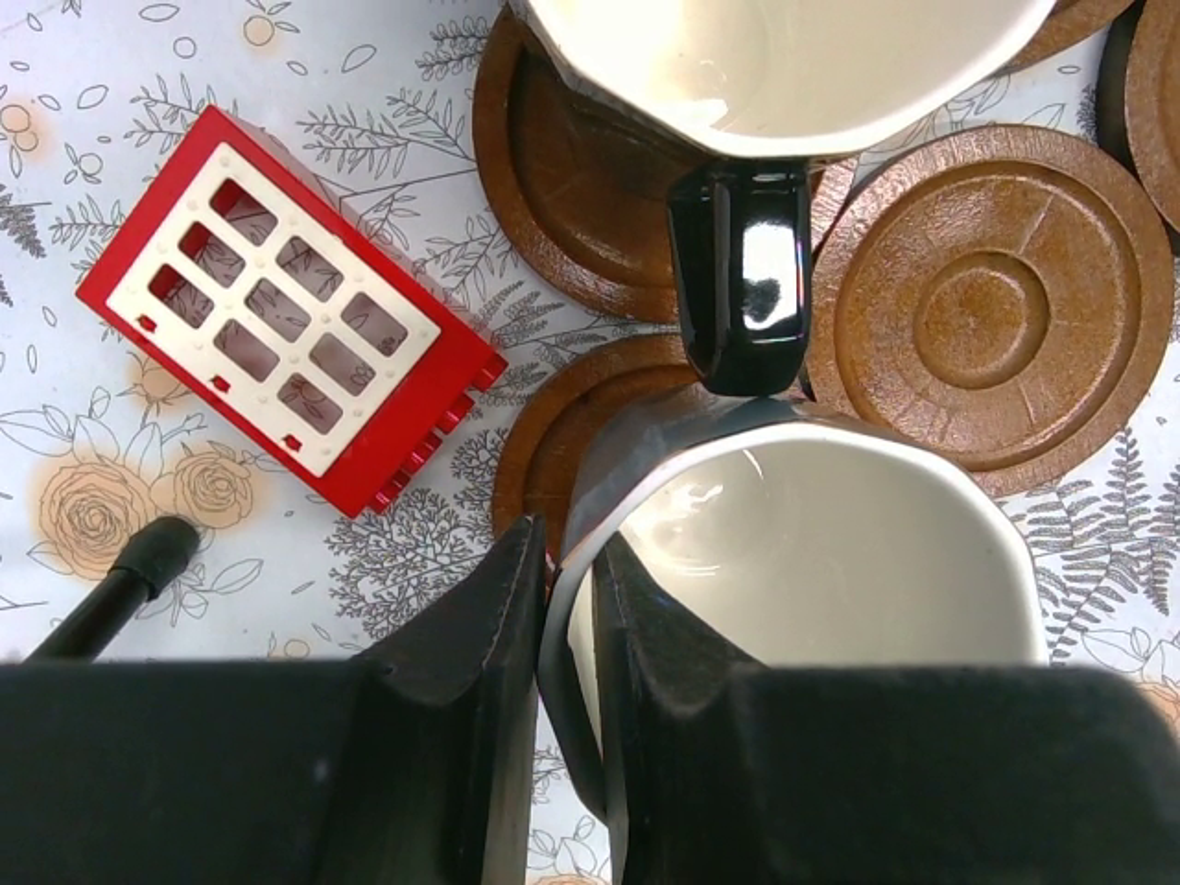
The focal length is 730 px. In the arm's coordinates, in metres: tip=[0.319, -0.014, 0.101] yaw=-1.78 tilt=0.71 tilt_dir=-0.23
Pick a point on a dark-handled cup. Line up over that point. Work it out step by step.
Dark-handled cup: pixel (740, 212)
Where the gripper would land: (568, 536)
Error right in the picture ~ 0.027 m
Error up in the picture ~ 0.061 m
Picture right, in the arm's axes = (cos(yaw), sin(yaw)) = (cos(-1.78), sin(-1.78)) = (-0.208, -0.978)
Picture up, in the arm's axes = (-sin(yaw), cos(yaw)) = (0.978, -0.208)
Move = error right * picture right + error up * picture up = 0.027 * (-0.208, -0.978) + 0.061 * (0.978, -0.208) = (0.054, -0.039) m
Goal = tip + move = (0.319, -0.014) + (0.054, -0.039) = (0.373, -0.053) m
Distance to move = sqrt(0.054**2 + (-0.039)**2) = 0.067 m
Lined up already (within 0.02 m)? 0.067 >= 0.02, so no
